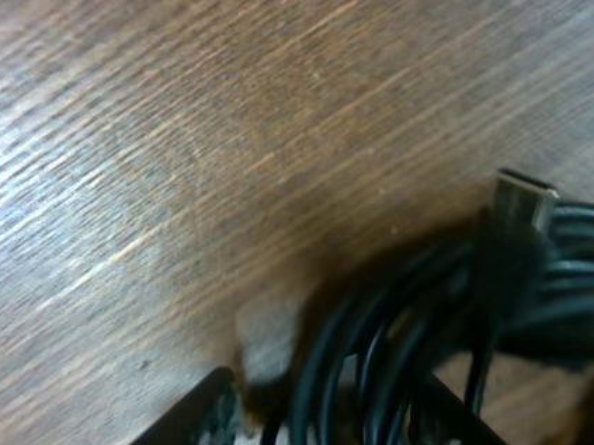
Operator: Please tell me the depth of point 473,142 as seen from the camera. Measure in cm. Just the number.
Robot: 8.9
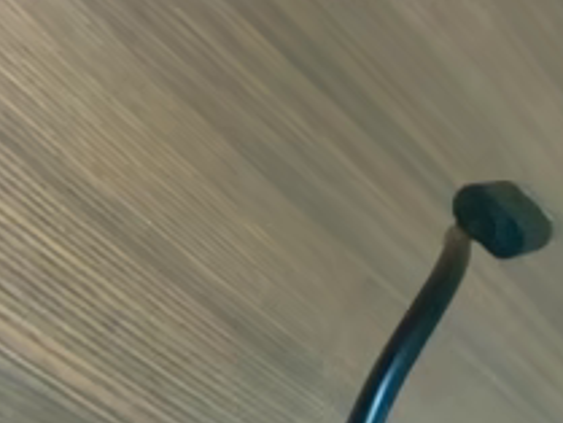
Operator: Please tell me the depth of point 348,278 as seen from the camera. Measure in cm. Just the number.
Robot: 32.4
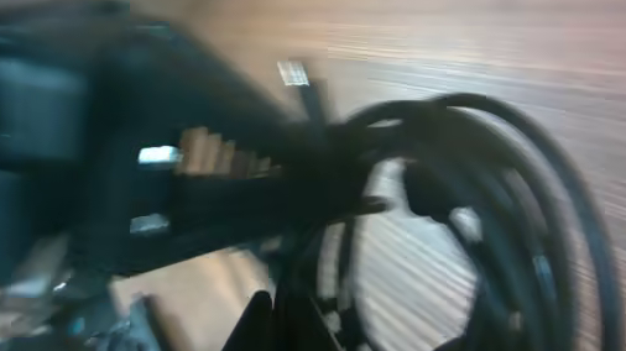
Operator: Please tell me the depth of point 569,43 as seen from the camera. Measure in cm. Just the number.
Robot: 25.7
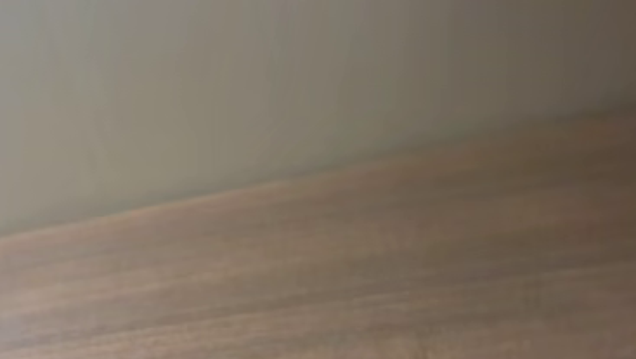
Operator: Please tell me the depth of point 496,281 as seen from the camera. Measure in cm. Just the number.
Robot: 41.0
